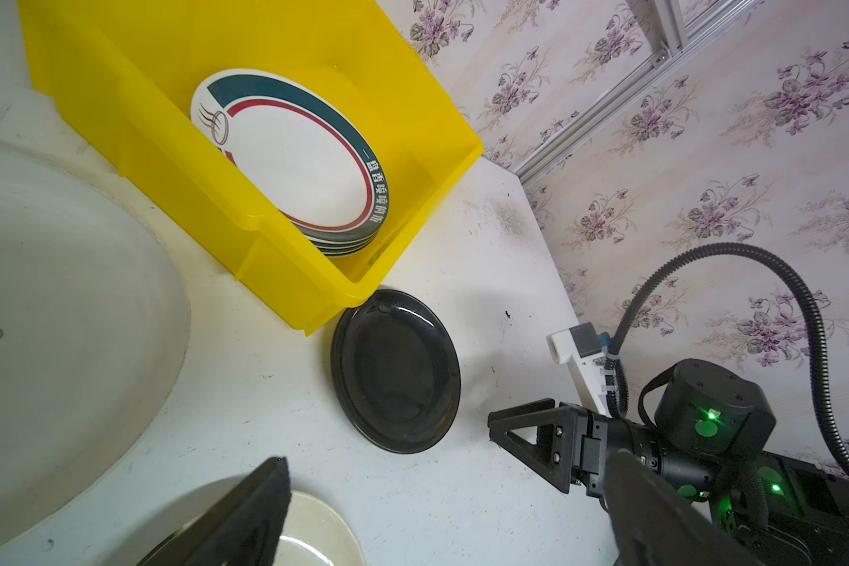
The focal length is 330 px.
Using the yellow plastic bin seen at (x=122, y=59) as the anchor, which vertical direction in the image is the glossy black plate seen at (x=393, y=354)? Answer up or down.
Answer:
down
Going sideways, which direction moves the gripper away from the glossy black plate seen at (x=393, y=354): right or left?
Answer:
right
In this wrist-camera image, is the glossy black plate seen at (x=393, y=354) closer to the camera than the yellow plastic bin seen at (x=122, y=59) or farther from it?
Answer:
farther
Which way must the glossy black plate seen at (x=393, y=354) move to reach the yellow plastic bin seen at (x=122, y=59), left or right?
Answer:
left
